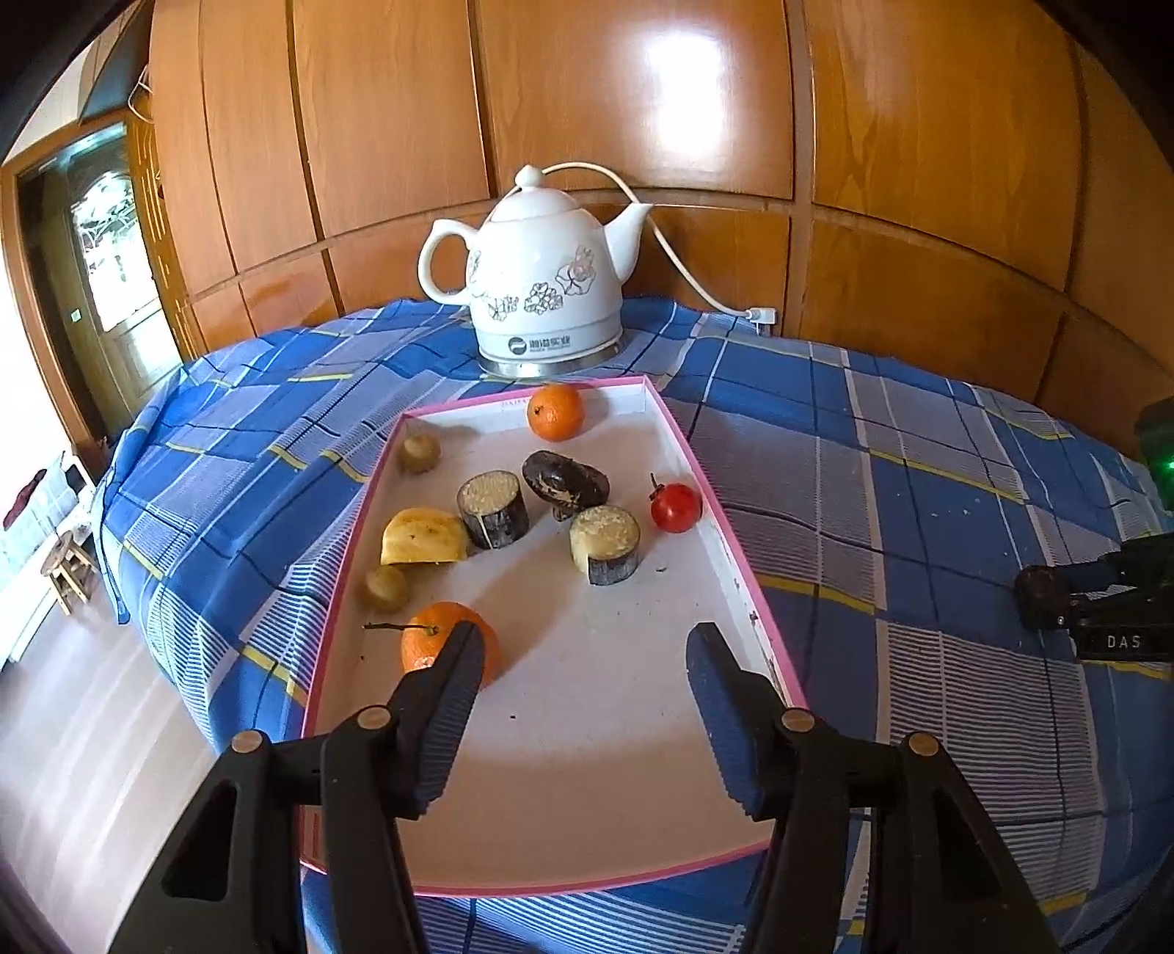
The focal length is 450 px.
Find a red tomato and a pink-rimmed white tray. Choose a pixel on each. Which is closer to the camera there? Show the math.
Red tomato: at (674, 501), depth: about 22.6 cm
Pink-rimmed white tray: at (585, 780), depth: about 14.7 cm
Comparison: 14.7 < 22.6
Closer: pink-rimmed white tray
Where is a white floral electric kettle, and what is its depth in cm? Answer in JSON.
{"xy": [544, 269], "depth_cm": 33.8}
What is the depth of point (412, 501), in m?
0.273
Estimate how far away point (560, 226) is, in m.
0.331
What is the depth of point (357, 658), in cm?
19.0
